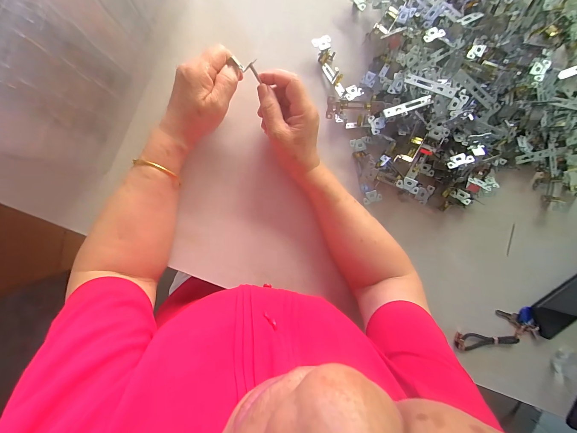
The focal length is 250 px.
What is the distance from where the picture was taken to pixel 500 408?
49.3cm

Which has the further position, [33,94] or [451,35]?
[451,35]

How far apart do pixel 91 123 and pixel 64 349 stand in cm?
25.4

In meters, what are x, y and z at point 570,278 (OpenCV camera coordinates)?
(0.602, 0.132, 0.531)

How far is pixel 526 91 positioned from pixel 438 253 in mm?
298

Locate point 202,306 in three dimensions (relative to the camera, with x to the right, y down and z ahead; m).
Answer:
(-0.106, 0.111, 0.306)

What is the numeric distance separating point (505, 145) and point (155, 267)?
23.86 inches

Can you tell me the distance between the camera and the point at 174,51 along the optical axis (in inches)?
14.66

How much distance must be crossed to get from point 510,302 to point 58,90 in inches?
31.21

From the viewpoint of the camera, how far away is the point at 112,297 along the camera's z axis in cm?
28.1

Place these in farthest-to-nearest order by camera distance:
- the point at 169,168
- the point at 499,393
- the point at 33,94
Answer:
the point at 499,393
the point at 169,168
the point at 33,94

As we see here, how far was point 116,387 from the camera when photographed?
193 millimetres

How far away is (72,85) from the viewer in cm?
25.7

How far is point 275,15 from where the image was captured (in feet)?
1.28

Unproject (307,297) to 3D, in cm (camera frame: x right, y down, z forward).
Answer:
(2.6, 11.0, 33.8)

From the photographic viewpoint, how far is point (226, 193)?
1.303ft

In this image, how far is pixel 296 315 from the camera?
0.976 feet

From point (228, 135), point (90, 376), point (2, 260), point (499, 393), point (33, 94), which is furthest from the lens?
point (2, 260)

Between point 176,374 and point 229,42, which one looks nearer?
point 176,374

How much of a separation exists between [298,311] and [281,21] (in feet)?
1.41

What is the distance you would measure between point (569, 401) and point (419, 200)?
23.03 inches

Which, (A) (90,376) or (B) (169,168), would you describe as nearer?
(A) (90,376)

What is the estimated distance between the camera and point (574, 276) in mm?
528
